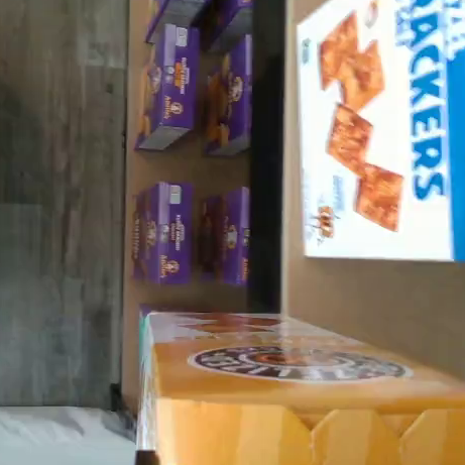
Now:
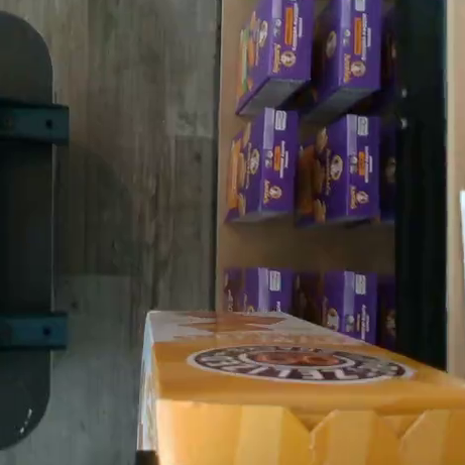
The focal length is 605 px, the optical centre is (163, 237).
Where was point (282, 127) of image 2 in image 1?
[184, 44]
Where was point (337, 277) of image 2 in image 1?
[235, 195]
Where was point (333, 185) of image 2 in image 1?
[234, 106]
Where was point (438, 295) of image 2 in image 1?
[278, 129]
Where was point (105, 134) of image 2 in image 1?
[14, 60]
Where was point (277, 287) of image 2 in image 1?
[178, 201]
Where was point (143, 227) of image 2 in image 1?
[54, 156]
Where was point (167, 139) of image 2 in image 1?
[79, 68]
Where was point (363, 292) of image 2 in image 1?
hidden
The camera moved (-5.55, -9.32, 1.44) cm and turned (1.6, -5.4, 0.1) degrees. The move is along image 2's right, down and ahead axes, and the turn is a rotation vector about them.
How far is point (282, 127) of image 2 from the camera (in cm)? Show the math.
Same point in image 1: (184, 44)
Lens distortion: small
Corrected for the turn = (184, 44) rotated by (-1.6, 5.4, -0.1) degrees = (241, 61)
Parallax in y = 61 − 127 = -66 px
Pixels from centre = 61 − 237 = -176 px
Depth = (focal length × move down − pixels from centre × move ahead) / parallax = (605 × (-9.32) − (-176) × 1.44) / (-66) = (-5638.6 − (-253.44)) / (-66) = -5385.16 / (-66) = 81.6 cm
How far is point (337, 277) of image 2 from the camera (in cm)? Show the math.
Same point in image 1: (235, 195)
Lens distortion: small
Corrected for the turn = (235, 195) rotated by (-1.6, 5.4, -0.1) degrees = (293, 211)
Parallax in y = 211 − 277 = -66 px
Pixels from centre = 211 − 237 = -26 px
Depth = (focal length × move down − pixels from centre × move ahead) / parallax = (605 × (-9.32) − (-26) × 1.44) / (-66) = (-5638.6 − (-37.44)) / (-66) = -5601.16 / (-66) = 84.9 cm
